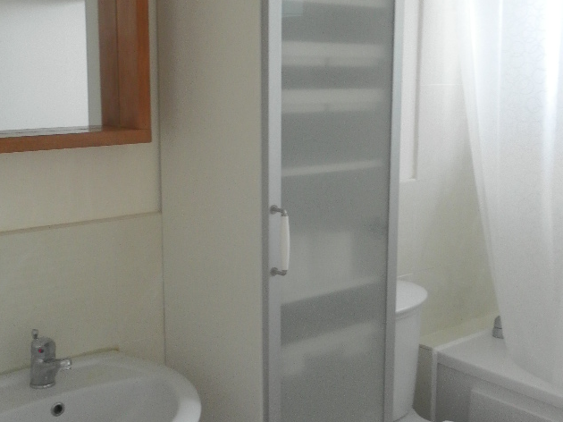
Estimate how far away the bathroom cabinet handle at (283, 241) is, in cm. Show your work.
Edge pixels: (279, 206), (280, 275)
True span ≈ 13.7 cm
Apparent span = sqrt((280 - 279)^2 + (275 - 206)^2) = 69 px
Focal length ≈ 740 px
Depth = focal length * true span / apparent span = 740 * 13.7 / 69 = 146.9 cm
